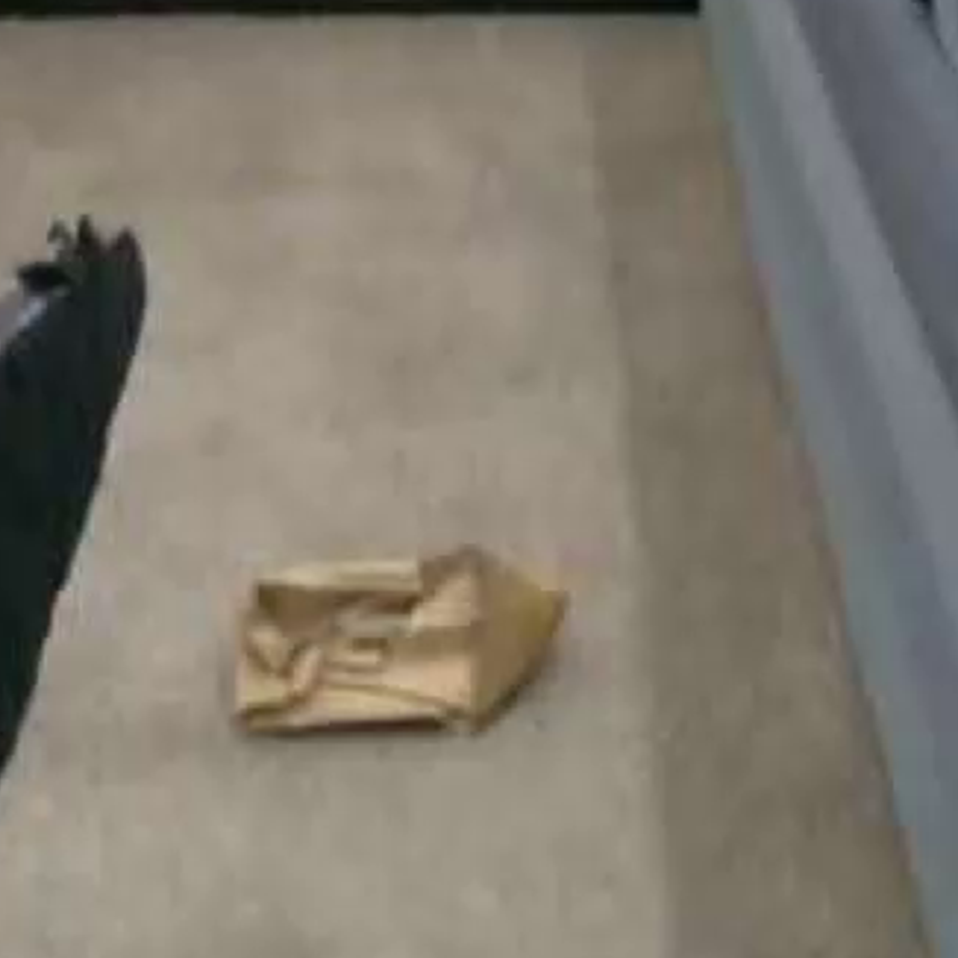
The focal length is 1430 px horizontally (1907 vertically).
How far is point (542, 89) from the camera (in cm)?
145.8
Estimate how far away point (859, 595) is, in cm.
75.2
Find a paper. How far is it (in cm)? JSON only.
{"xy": [392, 639], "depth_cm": 79.4}
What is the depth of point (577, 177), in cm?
131.8
